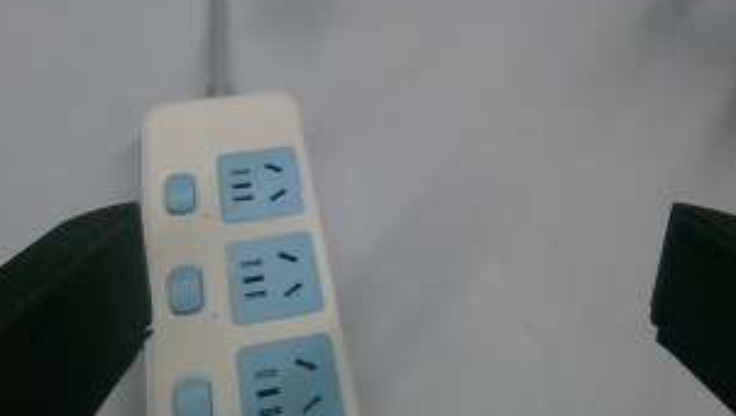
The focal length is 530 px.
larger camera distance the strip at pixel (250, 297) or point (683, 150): point (683, 150)
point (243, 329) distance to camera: 19 centimeters
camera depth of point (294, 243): 21 centimeters
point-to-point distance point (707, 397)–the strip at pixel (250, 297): 20 centimeters
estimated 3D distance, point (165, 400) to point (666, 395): 20 centimeters
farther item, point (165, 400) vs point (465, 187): point (465, 187)
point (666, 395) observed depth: 23 centimeters
